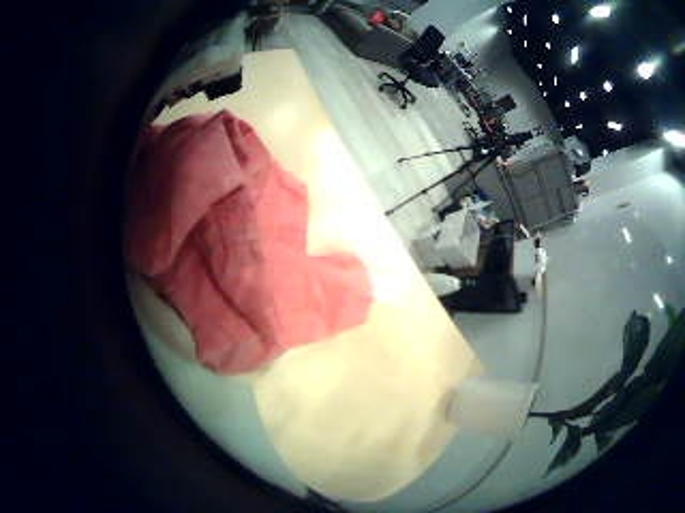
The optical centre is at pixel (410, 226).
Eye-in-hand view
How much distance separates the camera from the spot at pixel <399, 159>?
155.7 centimetres

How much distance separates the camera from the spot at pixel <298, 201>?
19.3 centimetres

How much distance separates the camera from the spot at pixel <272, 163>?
17.4 centimetres

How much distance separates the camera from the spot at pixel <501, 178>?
158.1 centimetres

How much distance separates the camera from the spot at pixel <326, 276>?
19.7 centimetres

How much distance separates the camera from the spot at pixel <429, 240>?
124.4 centimetres

